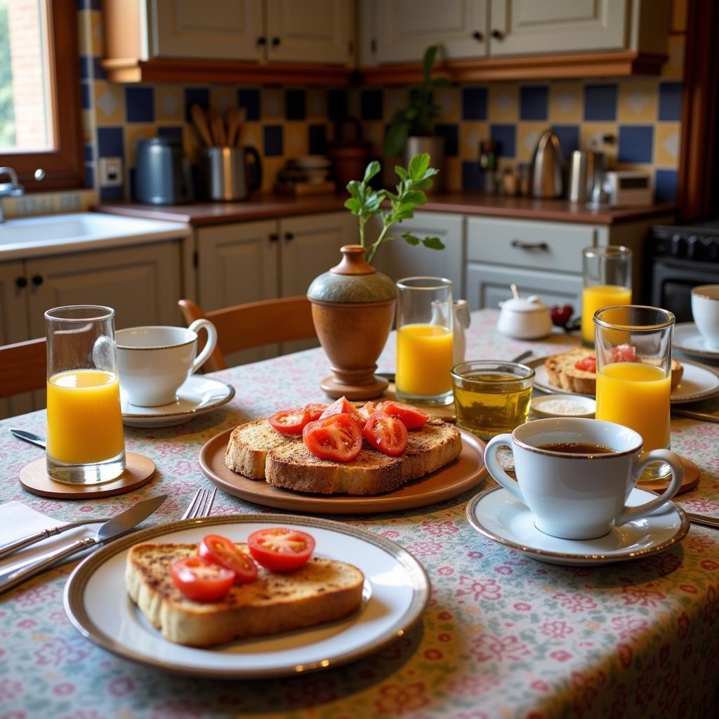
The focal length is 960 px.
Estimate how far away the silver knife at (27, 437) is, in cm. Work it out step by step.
Opposite edges: (9, 430), (46, 445)
Actual size across the line of sight ≈ 5.3 cm
Size in the image = √((46 − 9)² + (445 − 430)²) = 40 px
Distance = focal length × actual size / size in the image = 960 × 5.3 / 40 = 127.2 cm
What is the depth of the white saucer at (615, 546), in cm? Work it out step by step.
Opposite edges: (466, 518), (685, 537)
Actual size across the line of sight ≈ 21.5 cm
Size in the image = √((685 − 466)² + (537 − 518)²) = 220 px
Distance = focal length × actual size / size in the image = 960 × 21.5 / 220 = 93.8 cm
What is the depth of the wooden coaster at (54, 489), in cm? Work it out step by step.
Opposite edges: (19, 481), (156, 471)
Actual size across the line of sight ≈ 16.0 cm
Size in the image = √((156 − 19)² + (481 − 471)²) = 137 px
Distance = focal length × actual size / size in the image = 960 × 16.0 / 137 = 112.1 cm
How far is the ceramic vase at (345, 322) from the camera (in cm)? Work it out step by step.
Opposite edges: (351, 245), (351, 400)
Actual size across the line of sight ≈ 22.9 cm
Size in the image = 400 − 245 = 155 px
Distance = focal length × actual size / size in the image = 960 × 22.9 / 155 = 141.8 cm
